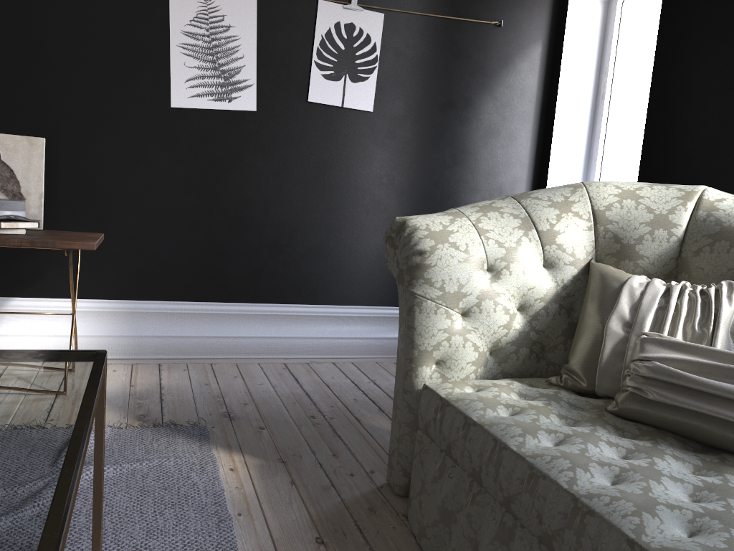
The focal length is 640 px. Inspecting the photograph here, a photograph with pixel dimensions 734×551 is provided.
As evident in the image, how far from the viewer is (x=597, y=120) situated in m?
4.20

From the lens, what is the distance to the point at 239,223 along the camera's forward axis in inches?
145

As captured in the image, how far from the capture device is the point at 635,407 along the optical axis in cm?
169

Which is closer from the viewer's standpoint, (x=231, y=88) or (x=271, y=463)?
(x=271, y=463)

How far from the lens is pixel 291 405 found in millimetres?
3002

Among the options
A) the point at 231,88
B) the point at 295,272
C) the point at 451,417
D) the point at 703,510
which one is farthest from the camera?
the point at 295,272

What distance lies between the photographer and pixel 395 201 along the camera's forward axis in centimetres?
398

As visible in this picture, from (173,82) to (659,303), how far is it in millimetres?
2723

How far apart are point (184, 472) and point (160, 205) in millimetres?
1806

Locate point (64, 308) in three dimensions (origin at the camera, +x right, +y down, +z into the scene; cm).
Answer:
(-164, 11, 344)

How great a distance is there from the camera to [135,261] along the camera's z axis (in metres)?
3.54

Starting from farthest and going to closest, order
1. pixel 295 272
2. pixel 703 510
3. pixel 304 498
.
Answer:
pixel 295 272 → pixel 304 498 → pixel 703 510

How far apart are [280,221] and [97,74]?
124cm

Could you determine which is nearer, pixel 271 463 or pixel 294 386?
pixel 271 463

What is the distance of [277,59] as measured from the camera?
11.9 ft

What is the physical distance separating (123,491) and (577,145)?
3489 mm

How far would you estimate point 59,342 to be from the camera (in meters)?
3.44

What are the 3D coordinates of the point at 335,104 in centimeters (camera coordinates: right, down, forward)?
(-19, -108, 374)

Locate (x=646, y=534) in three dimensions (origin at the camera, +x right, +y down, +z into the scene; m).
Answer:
(0.51, 0.45, 1.15)

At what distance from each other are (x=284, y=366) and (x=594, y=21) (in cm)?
297

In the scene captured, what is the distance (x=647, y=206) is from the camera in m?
2.21

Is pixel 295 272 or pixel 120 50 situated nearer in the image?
pixel 120 50

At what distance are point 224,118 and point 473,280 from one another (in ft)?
6.81
